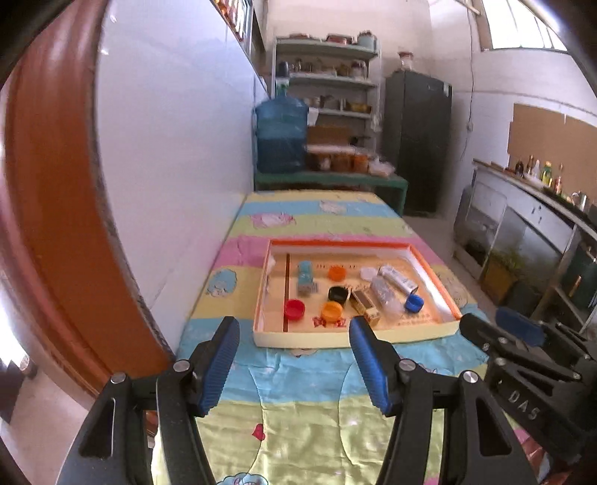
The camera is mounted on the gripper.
Behind the point at (149, 386), at a greater camera distance, sits the point at (274, 440), by 0.111 meters.
The estimated depth of the shallow orange-rimmed box at (438, 288) from the camera is 0.341 meters.
The point at (435, 119) has a depth from the camera of 1.563 meters.
The distance between the lens and the point at (379, 310) is 0.331 meters.
From the viewpoint of this photo, the point at (390, 115) is 1.750 meters away.
The camera is separated from the point at (339, 375) by 0.245 meters.
